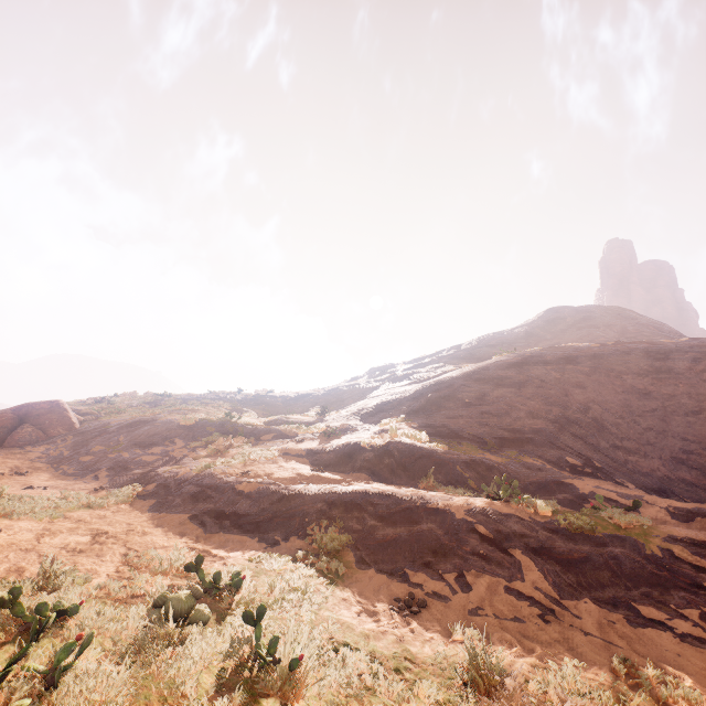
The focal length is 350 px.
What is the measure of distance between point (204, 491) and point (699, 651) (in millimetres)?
9268

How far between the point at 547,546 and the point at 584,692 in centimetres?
254

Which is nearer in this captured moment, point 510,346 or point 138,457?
point 138,457

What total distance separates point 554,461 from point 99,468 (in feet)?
50.3

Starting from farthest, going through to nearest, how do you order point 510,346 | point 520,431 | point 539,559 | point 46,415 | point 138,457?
point 510,346
point 46,415
point 138,457
point 520,431
point 539,559

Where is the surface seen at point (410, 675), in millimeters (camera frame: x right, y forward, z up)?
(582, 3545, -3240)

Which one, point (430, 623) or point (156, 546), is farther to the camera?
point (156, 546)

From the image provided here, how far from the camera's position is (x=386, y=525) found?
6691mm

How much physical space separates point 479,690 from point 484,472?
6.66 metres

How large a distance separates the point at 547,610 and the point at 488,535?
58.6 inches

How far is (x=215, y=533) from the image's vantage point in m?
7.31

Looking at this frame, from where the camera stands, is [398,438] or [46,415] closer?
[398,438]

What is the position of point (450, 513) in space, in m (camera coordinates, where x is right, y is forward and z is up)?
(1.85, 6.70, -3.05)

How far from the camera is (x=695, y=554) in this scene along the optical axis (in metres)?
5.48

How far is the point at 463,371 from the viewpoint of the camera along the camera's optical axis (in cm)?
1834

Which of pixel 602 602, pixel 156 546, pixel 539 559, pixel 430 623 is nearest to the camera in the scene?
pixel 430 623

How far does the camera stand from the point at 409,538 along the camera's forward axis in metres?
6.27

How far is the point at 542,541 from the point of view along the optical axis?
19.5ft

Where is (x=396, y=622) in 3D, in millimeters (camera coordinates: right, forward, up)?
(542, 4395, -3358)

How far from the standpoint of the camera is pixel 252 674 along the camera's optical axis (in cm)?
323

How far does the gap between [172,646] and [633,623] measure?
17.7ft

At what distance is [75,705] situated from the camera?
244cm

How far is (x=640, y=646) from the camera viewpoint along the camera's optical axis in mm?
4105
